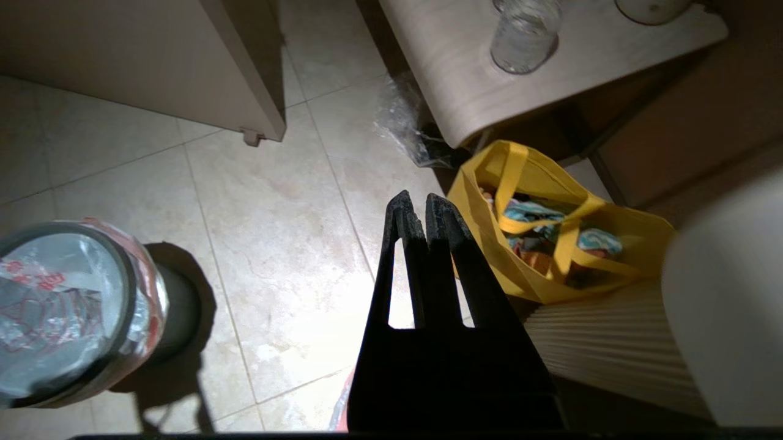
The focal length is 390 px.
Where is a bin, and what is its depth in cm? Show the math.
Location: (125, 287)
Opposite edges: (81, 221), (85, 398)
Span in the image = sqrt((85 - 81)^2 + (398 - 221)^2) = 177 px
Real span: about 25.4 cm
Depth = focal length * real span / span in the image = 390 * 25.4 / 177 = 56.0 cm
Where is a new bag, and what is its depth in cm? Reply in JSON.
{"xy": [55, 306], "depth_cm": 61.0}
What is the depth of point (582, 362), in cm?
48.7
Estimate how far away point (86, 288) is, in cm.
61.2
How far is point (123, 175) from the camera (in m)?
0.907
